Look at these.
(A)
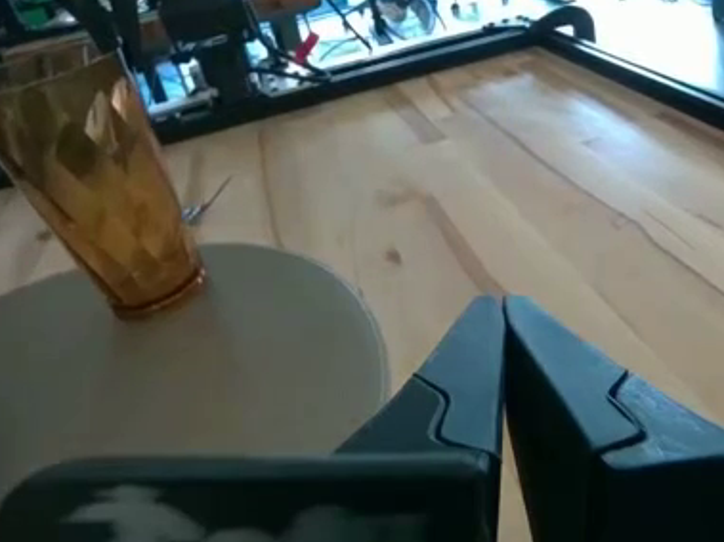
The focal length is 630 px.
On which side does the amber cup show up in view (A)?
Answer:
Left
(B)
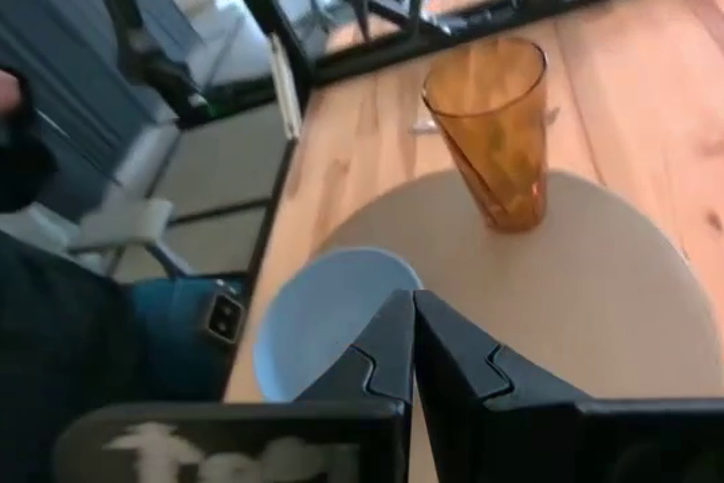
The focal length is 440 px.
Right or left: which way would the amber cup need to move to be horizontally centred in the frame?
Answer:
Left
